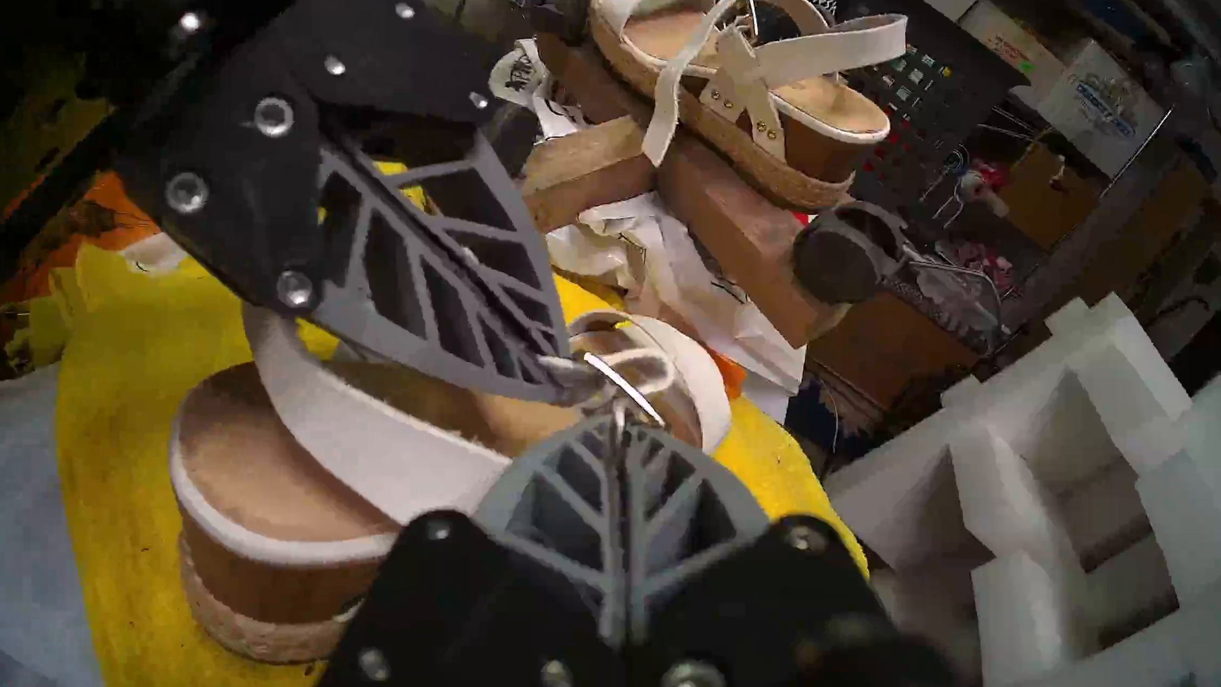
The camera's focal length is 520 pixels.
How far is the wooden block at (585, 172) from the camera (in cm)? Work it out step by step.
Physical size ≈ 4.7 cm
Endpoints: (571, 134), (597, 205)
Size in pixels = √((597 - 571)² + (205 - 134)²) = 76 px
Depth = focal length × physical size / size in pixels = 520 × 4.7 / 76 = 32.2 cm
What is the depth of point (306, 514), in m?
0.094
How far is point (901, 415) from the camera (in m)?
1.688
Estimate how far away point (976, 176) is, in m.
1.714
